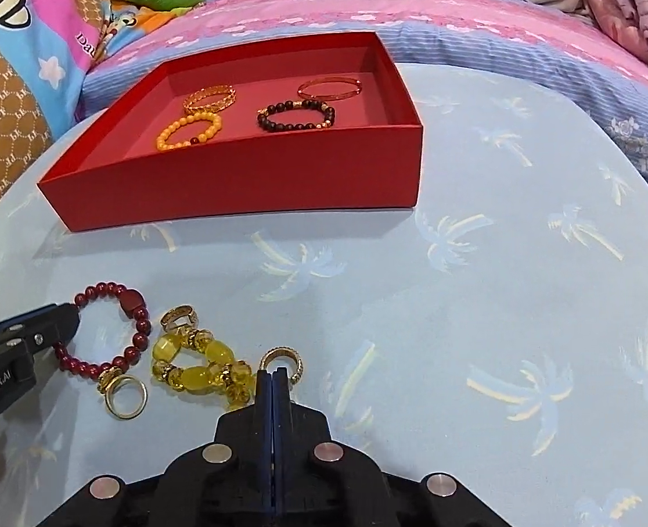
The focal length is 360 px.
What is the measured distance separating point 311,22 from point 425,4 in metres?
0.275

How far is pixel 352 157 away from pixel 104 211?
159 mm

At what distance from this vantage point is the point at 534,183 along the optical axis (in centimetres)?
20.8

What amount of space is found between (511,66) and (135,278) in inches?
19.01

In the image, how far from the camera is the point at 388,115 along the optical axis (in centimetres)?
27.1

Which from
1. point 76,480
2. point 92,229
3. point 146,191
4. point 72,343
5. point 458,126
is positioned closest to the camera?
point 76,480

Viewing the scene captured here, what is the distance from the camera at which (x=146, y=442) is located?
0.399 ft

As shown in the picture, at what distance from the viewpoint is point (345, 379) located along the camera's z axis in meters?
0.137

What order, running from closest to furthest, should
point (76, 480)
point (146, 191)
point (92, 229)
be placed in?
point (76, 480)
point (146, 191)
point (92, 229)

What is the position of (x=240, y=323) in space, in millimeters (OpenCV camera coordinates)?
(-38, 27, 158)

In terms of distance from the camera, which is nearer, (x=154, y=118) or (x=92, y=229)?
(x=92, y=229)

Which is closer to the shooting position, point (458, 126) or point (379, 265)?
point (379, 265)

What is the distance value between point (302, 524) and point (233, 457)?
22 millimetres

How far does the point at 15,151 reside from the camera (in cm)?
31.4

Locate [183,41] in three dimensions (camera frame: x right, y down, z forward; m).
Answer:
(-0.202, -0.353, 0.453)

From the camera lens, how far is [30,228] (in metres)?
0.235

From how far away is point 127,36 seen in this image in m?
0.558

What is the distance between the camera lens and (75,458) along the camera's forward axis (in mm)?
115

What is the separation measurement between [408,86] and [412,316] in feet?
0.851

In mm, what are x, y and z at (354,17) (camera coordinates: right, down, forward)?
(59, -367, 447)

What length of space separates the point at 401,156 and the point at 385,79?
149 mm

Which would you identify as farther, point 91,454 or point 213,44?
point 213,44

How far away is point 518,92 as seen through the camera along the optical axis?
314mm
